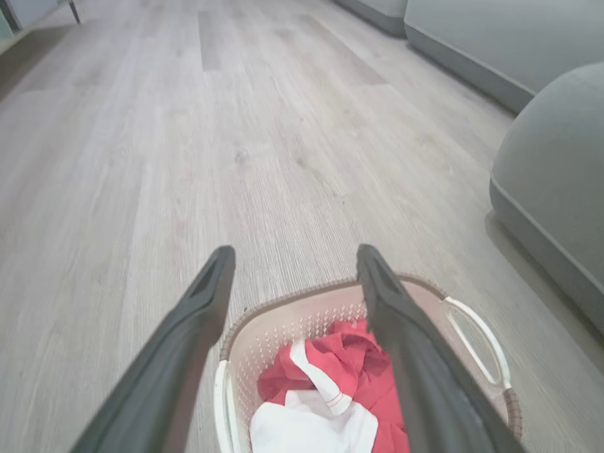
A straight line from pixel x=525, y=345 to the basket at x=282, y=304 would be 0.434 m long.
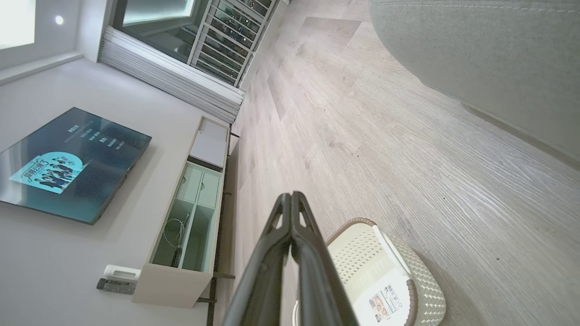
A straight line from the wall screen at x=68, y=163 to the TV cabinet at x=185, y=226 would be 0.973 m long.
